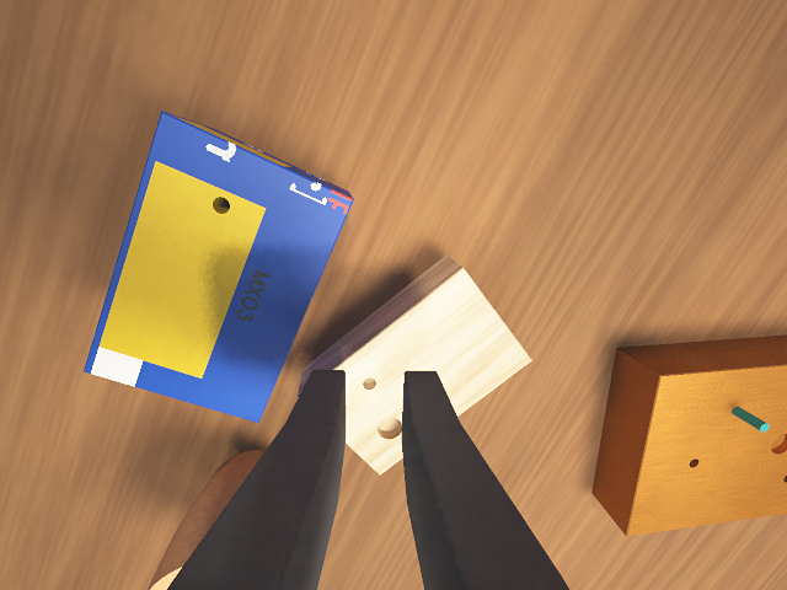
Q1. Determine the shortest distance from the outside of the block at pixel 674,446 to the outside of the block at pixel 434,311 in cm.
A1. 6.0 cm.

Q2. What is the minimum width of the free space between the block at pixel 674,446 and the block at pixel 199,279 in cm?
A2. 15.5 cm.

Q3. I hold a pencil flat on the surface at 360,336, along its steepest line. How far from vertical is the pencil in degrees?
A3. 0 degrees.

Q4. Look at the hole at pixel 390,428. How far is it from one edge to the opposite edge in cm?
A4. 1.1 cm.

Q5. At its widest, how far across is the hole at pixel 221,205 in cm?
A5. 0.5 cm.

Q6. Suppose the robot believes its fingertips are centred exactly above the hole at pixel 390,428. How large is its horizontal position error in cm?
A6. 4.2 cm.

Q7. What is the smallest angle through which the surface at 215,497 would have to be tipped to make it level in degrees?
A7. 84 degrees.

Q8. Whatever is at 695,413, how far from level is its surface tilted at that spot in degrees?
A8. 0 degrees.

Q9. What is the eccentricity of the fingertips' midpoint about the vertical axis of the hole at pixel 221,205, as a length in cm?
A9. 6.8 cm.

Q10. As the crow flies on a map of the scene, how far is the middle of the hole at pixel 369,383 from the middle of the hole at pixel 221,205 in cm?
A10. 8.5 cm.

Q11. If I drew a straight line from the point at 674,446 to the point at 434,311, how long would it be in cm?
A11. 13.9 cm.

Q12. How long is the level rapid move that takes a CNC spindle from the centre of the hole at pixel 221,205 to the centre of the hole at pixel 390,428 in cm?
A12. 10.9 cm.

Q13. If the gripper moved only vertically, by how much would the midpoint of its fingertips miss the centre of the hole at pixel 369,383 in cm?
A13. 1.9 cm.

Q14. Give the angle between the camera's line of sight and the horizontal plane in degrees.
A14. 71 degrees.

